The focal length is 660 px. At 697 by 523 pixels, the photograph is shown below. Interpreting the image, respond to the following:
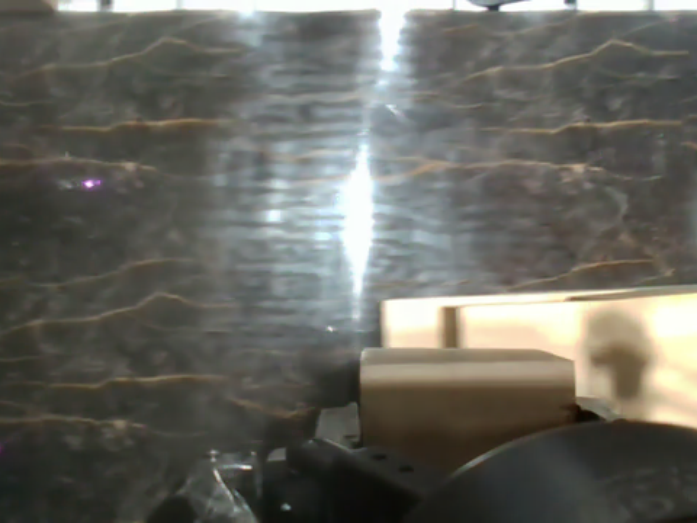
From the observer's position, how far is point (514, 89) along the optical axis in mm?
382

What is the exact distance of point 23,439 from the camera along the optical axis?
1.221 feet

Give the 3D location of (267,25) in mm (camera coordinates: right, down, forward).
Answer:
(-47, -137, 383)

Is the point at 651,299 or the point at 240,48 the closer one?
the point at 651,299

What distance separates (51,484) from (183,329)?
0.375ft

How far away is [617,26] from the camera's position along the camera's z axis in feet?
1.261

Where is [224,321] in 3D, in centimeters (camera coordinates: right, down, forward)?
(-7.1, 3.5, 37.6)

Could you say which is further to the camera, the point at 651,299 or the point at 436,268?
the point at 436,268

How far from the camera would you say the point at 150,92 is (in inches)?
15.01

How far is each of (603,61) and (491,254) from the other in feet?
0.423

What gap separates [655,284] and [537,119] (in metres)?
0.115

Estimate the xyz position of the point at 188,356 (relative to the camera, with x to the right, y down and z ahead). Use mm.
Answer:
(-92, 54, 375)

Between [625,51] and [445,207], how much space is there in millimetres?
137

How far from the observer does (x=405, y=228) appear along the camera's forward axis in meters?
0.378

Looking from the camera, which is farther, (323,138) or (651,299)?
(323,138)

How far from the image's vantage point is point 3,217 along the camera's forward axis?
37.8cm

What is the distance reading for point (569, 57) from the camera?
1.257 feet

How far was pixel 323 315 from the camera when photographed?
376 millimetres

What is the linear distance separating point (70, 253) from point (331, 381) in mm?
167

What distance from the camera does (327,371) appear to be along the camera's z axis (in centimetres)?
37.5

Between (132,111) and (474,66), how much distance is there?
199 millimetres
